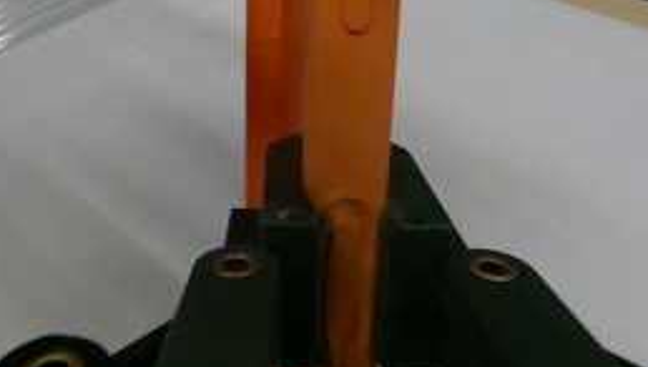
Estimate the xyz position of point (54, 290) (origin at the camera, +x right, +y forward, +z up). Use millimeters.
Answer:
(-88, 174, -35)

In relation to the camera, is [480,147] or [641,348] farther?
[480,147]

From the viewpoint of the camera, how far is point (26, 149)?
8.47 inches

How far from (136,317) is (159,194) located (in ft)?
0.17

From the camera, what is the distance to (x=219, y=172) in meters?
0.22

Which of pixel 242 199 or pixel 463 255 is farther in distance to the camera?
pixel 242 199

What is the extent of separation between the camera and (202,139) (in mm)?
230

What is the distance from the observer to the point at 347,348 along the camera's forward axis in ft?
0.27

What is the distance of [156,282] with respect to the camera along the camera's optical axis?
180 millimetres

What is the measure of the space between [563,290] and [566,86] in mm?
127

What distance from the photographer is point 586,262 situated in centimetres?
20.5

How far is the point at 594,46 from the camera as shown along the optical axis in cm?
31.3

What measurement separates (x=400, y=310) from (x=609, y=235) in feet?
0.55

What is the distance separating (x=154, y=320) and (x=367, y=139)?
0.12m

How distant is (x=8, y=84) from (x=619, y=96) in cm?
29.7

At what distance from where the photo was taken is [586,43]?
314 millimetres

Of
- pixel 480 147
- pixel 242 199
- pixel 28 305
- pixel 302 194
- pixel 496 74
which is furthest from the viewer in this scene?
pixel 496 74

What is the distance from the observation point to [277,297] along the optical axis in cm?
6.4

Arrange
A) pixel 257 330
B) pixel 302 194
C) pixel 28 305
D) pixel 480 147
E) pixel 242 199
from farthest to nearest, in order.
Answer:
pixel 480 147 > pixel 242 199 > pixel 28 305 > pixel 302 194 > pixel 257 330

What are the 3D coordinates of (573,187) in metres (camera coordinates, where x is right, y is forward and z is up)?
(0.101, 0.232, -0.001)

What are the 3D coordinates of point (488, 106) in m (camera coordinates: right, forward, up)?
(0.078, 0.265, 0.037)

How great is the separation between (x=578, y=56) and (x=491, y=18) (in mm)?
53

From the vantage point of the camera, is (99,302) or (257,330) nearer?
(257,330)
